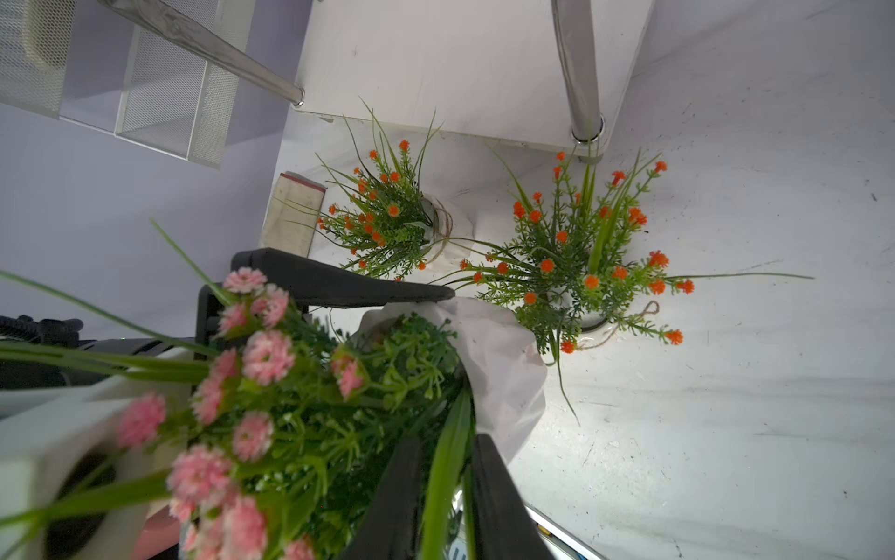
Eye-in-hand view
<question>distance camera the white pot at <452, 224>
(Unit: cm)</question>
<answer>36.9 cm</answer>
<question>left/right distance from the fingertips to the white pot at <452, 224>
(Unit: cm)</question>
<answer>right: 0.9 cm</answer>
